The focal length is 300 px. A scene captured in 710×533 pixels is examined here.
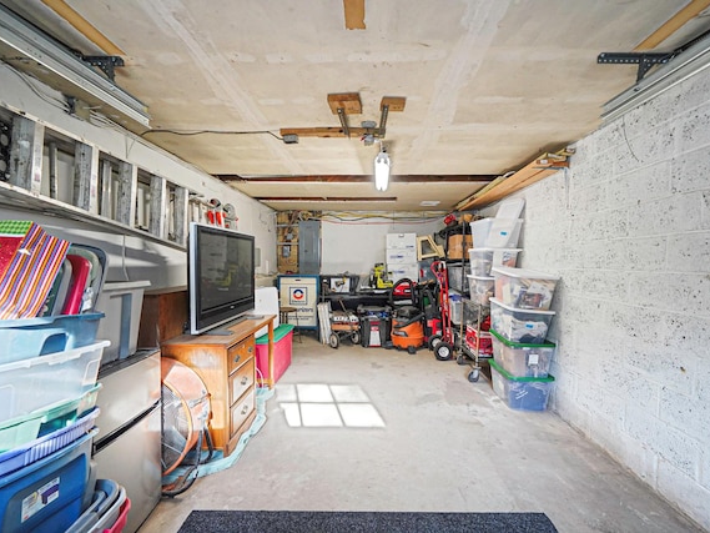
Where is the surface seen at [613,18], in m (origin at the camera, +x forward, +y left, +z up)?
(1.12, -1.02, 0.98)

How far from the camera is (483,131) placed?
2.17m

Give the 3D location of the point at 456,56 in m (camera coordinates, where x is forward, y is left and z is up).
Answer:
(1.37, -0.48, 0.99)

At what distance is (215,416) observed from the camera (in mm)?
1950

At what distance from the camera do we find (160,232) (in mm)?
2352

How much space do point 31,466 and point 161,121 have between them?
2065 millimetres

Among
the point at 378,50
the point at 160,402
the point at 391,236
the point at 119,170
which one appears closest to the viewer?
the point at 378,50

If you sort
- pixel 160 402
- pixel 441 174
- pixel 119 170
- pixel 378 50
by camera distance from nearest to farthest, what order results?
pixel 378 50 < pixel 160 402 < pixel 119 170 < pixel 441 174

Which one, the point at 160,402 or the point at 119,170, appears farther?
the point at 119,170

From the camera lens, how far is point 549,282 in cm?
250

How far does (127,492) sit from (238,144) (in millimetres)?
2318

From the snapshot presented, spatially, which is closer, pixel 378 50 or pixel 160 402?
pixel 378 50

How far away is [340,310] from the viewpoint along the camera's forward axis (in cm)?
526

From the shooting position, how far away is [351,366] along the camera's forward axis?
147 inches

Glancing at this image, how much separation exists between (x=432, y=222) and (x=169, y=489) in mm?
5158

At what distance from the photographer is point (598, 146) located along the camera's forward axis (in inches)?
82.4

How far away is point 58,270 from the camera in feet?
3.09

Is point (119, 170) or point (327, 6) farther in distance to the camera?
point (119, 170)

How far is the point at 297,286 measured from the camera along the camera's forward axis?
5.30 meters

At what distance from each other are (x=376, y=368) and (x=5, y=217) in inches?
128

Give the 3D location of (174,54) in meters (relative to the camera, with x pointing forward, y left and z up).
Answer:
(1.44, 0.85, 1.00)

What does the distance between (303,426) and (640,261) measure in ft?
8.50

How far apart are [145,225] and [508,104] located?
2758 mm
